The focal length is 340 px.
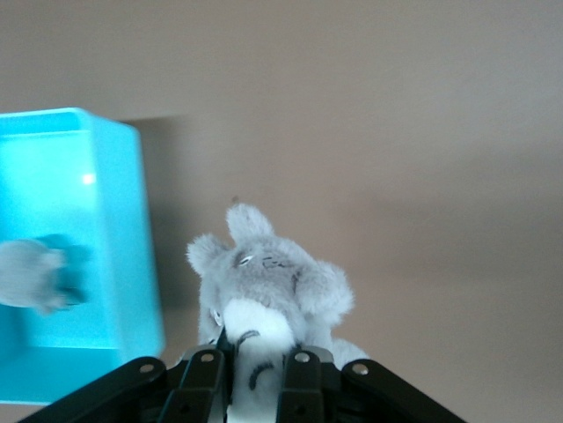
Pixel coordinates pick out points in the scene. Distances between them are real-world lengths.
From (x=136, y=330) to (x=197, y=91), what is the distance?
28.8 cm

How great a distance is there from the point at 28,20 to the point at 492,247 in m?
0.611

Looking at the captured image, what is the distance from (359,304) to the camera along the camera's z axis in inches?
16.62

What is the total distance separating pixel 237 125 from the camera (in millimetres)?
400

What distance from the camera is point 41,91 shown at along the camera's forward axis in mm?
422

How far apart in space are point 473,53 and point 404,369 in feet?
1.239

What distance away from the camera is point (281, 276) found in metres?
0.137

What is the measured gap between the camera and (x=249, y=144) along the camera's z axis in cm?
40.3

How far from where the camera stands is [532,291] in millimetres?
394

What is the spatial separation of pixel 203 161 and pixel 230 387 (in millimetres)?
322

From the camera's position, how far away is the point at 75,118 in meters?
0.361

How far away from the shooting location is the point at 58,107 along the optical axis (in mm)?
422

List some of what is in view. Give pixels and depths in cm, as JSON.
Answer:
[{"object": "grey plush", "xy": [31, 276], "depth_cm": 41.8}]

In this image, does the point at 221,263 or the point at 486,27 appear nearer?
the point at 221,263

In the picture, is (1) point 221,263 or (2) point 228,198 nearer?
(1) point 221,263

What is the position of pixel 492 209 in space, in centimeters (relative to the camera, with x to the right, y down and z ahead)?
(23.6, -0.7, 38.4)

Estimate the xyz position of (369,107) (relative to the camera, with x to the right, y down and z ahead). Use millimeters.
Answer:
(95, -120, 380)

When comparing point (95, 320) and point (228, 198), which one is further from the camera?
point (95, 320)
